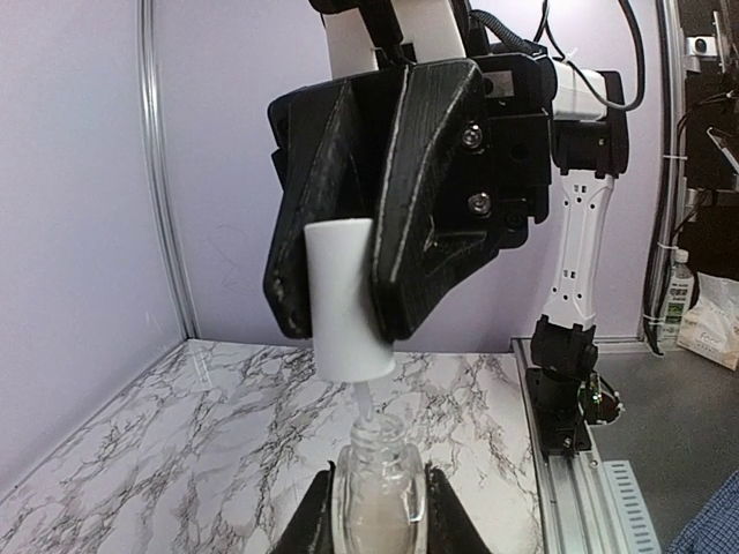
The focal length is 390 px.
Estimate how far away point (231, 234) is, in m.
0.772
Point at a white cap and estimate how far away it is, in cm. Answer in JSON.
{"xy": [352, 354], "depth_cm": 7.1}
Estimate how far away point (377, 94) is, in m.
0.110
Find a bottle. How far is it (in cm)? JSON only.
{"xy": [678, 297], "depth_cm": 59.8}
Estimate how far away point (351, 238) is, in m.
0.070
